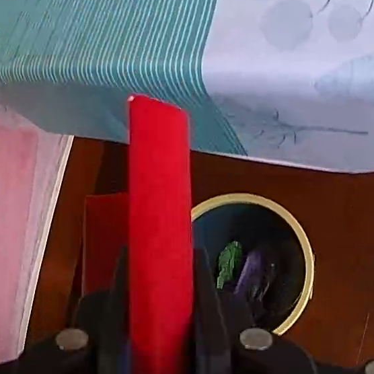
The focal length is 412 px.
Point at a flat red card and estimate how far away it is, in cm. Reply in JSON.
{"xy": [160, 261], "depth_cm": 8.4}
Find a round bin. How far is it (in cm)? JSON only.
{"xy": [258, 261], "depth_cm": 74.4}
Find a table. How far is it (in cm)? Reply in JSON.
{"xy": [294, 12], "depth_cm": 21.4}
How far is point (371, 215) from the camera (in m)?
0.728
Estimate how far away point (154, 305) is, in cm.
8.1
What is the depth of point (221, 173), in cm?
88.4
